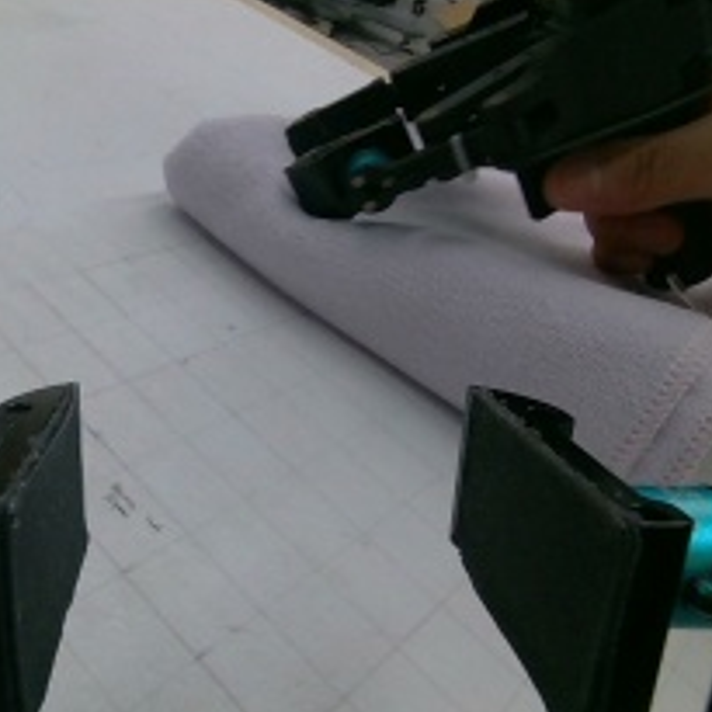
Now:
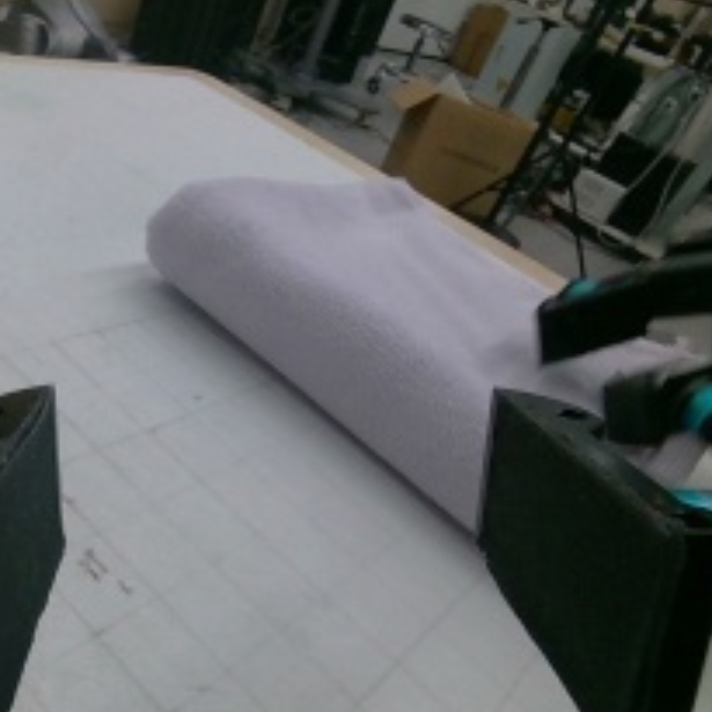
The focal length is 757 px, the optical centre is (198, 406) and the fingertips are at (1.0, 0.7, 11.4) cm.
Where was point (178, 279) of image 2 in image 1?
[200, 216]
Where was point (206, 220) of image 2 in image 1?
[223, 161]
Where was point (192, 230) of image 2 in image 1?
[209, 171]
